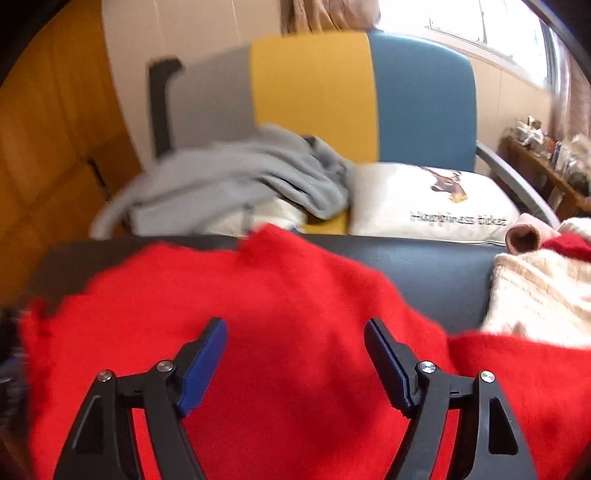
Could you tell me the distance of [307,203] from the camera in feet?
1.664

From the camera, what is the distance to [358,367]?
0.462 feet

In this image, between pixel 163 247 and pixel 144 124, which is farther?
pixel 144 124

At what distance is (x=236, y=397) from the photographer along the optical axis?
0.440 ft

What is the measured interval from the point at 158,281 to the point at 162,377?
0.604 ft

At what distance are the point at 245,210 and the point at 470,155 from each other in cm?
71.5

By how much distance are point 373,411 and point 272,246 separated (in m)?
0.163

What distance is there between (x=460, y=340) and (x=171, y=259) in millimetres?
299

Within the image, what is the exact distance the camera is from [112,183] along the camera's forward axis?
837 mm

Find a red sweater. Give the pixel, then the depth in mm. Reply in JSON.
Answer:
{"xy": [296, 314], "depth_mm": 172}

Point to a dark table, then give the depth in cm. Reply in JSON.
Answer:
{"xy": [425, 266], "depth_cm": 20.8}

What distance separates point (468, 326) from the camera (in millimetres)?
154

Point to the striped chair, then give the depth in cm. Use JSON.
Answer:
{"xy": [314, 92], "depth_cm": 52.9}

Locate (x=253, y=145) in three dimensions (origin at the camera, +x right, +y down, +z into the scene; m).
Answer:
(-0.107, -0.300, 0.542)

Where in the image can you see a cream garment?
(543, 292)

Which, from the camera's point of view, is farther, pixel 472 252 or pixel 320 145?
pixel 320 145

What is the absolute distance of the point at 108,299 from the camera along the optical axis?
8.17 inches

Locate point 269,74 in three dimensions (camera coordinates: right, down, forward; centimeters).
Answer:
(-7.6, -55.5, 51.4)

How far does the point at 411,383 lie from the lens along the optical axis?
0.065 meters

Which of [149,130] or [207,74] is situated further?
[149,130]

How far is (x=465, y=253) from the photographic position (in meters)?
0.210
